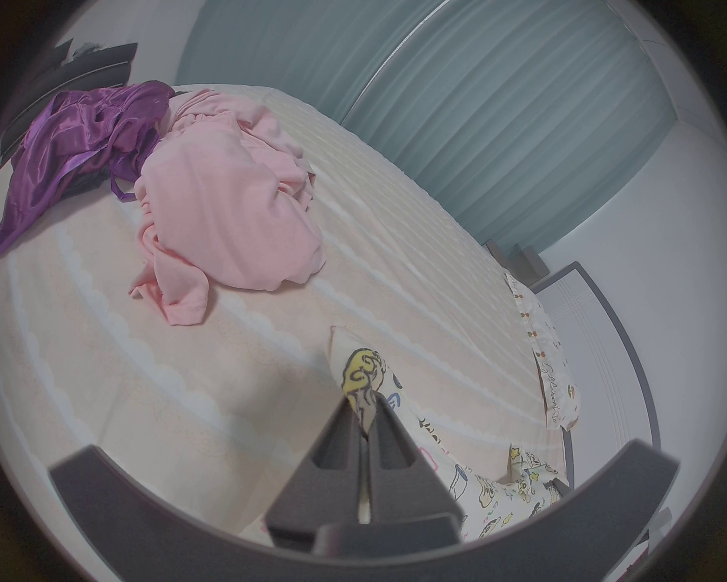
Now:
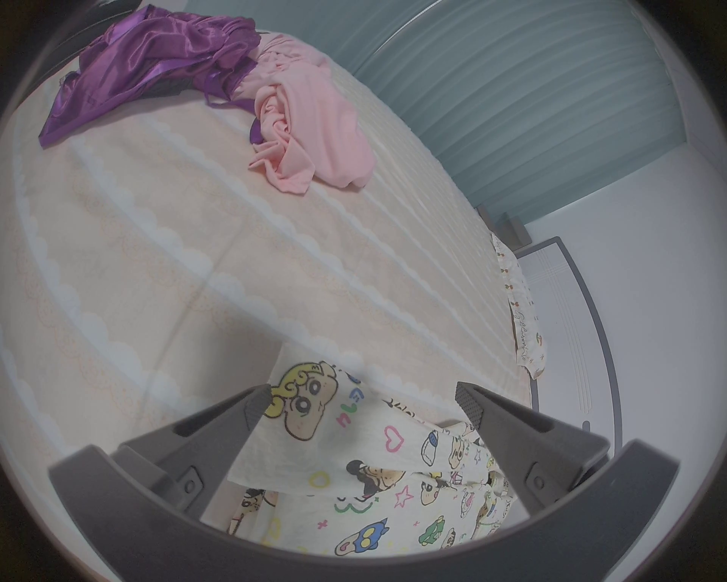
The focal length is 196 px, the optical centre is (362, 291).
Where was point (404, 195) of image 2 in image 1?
[386, 266]
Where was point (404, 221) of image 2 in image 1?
[383, 310]
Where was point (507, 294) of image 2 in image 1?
[531, 344]
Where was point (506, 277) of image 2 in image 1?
[528, 323]
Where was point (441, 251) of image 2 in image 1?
[442, 334]
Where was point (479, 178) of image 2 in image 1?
[485, 212]
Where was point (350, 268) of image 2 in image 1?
[268, 434]
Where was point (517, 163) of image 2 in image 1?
[521, 189]
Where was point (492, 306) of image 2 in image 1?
[515, 373]
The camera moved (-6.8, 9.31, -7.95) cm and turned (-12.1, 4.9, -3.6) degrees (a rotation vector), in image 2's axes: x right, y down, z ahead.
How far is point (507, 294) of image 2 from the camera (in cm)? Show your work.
Same point in image 1: (531, 344)
Lens distortion: too large to triangulate
Depth by eye ≈ 78.1 cm
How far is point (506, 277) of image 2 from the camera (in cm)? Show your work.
Same point in image 1: (528, 323)
Lens distortion: too large to triangulate
Depth by eye ≈ 83.3 cm
